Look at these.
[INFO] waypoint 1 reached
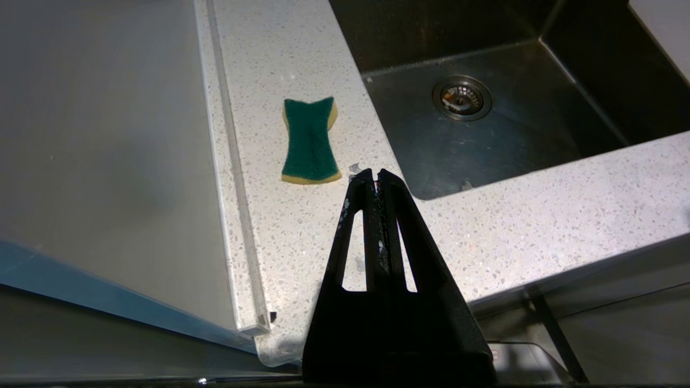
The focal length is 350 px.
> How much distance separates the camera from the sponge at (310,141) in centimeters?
38.0
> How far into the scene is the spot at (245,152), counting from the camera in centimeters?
37.2
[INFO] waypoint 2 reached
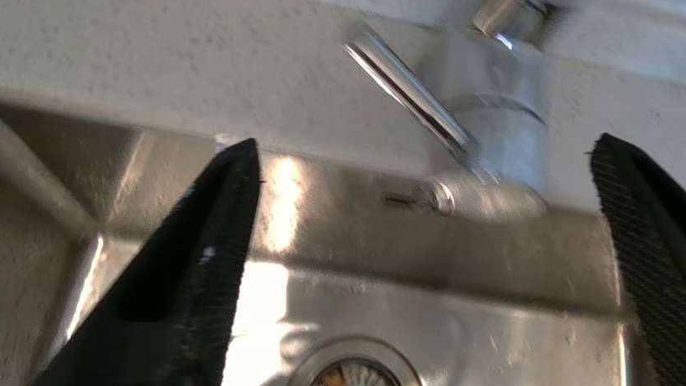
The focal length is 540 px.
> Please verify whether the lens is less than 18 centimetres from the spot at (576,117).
No.
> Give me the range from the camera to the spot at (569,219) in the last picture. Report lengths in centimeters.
33.8
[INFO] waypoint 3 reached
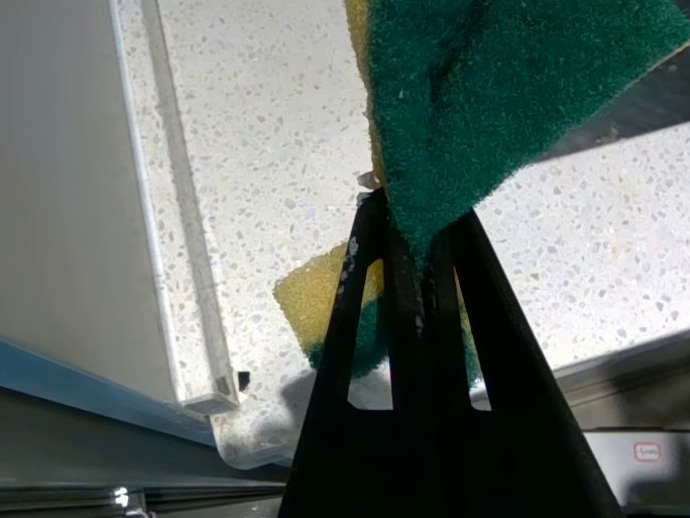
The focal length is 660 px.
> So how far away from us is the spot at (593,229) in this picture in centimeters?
31.7
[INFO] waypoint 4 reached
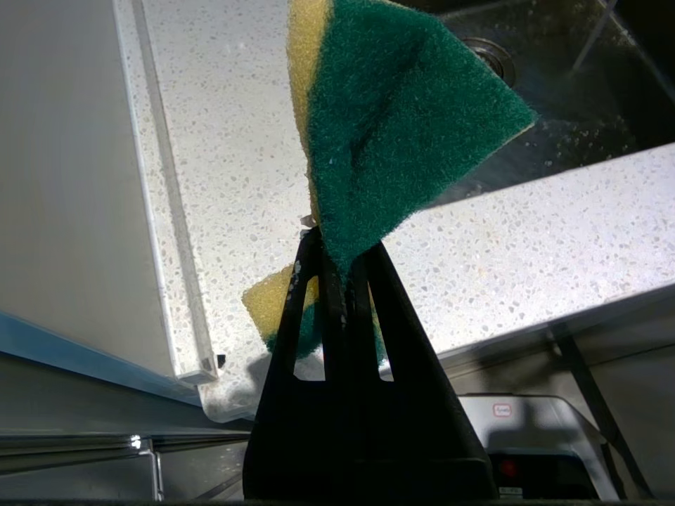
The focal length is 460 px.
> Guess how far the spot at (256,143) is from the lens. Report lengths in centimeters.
36.5
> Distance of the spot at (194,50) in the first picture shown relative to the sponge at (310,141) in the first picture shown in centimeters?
14.8
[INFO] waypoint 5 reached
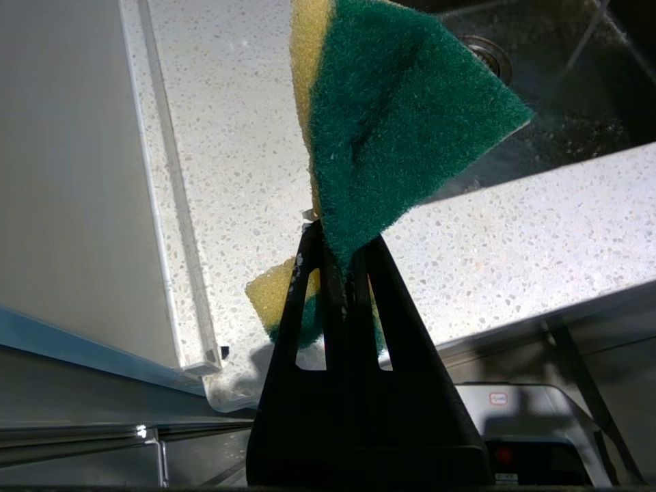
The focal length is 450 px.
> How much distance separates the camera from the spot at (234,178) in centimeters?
34.8
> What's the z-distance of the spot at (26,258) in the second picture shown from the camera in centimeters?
38.3
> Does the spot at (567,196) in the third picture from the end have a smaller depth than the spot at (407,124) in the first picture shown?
Yes.
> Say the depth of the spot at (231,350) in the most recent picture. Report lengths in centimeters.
29.1
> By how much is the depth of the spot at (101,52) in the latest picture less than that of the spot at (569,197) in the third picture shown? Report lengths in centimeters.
5.8
